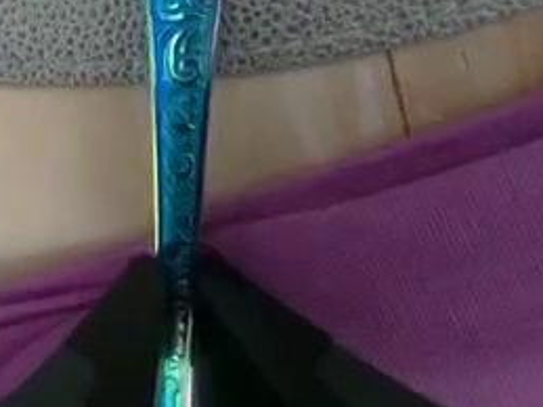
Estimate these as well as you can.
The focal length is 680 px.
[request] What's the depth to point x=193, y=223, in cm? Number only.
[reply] 10.0
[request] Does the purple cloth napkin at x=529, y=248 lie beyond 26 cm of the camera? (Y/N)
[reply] N
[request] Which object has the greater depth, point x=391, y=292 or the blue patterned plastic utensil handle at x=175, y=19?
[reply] point x=391, y=292
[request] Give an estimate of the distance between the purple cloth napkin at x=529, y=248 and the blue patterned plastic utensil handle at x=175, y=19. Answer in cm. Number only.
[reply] 6.1
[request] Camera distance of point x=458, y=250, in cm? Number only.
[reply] 10.9
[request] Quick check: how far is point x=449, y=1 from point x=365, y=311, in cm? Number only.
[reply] 4.7
